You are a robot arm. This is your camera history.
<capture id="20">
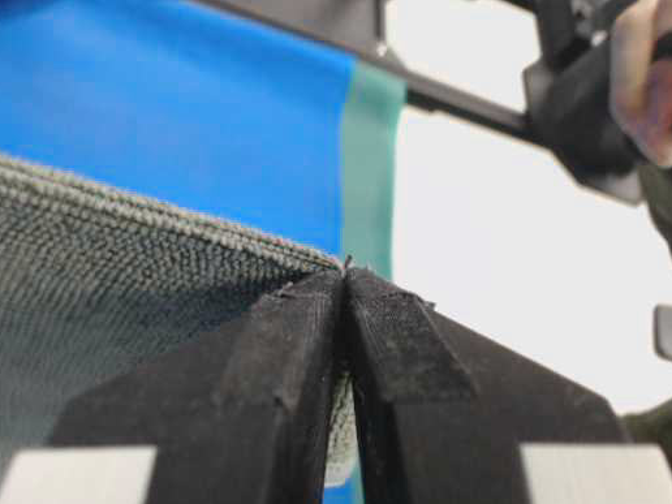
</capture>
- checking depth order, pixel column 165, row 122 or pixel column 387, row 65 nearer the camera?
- pixel column 165, row 122
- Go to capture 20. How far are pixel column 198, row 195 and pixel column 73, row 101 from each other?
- 9cm
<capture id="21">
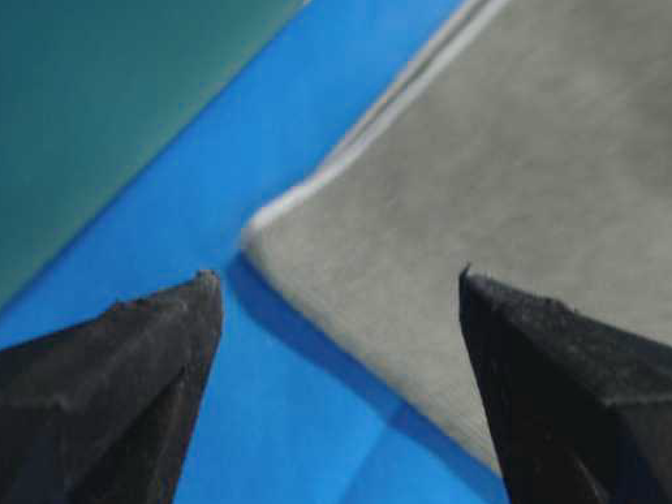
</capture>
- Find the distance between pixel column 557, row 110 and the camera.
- 31cm
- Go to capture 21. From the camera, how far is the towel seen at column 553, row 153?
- 31cm
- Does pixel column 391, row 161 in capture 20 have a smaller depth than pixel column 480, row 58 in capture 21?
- nope
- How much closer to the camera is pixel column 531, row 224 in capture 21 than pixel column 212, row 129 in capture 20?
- 22cm
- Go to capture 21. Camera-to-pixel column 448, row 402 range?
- 26cm
